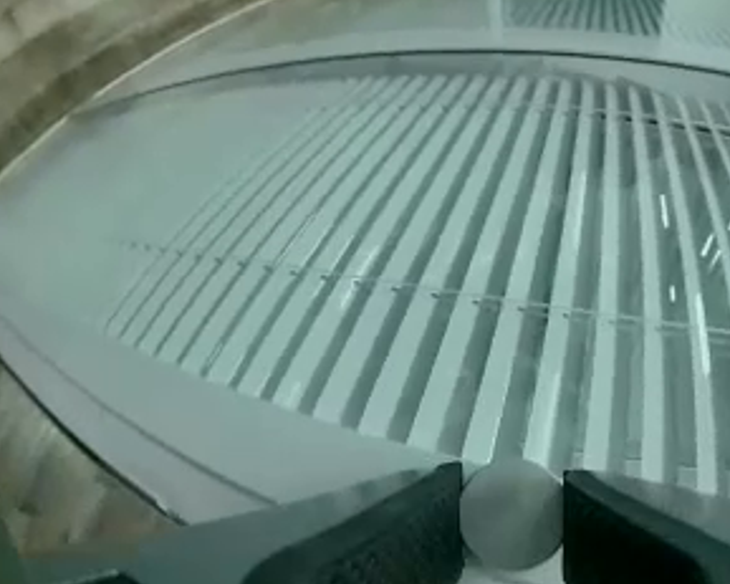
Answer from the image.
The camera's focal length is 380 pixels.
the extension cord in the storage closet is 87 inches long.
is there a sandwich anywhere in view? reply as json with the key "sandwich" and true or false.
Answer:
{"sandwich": false}
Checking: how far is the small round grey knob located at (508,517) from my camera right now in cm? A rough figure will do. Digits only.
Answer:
10
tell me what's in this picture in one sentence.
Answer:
a pale, slatted panel with long parallel strips fills most of the view, with a round grey thing between two dark fingers at the bottom and some brown surface in the corners.
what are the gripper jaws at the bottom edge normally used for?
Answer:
gripping and holding things
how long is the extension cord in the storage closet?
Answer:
it's 87 inches long.
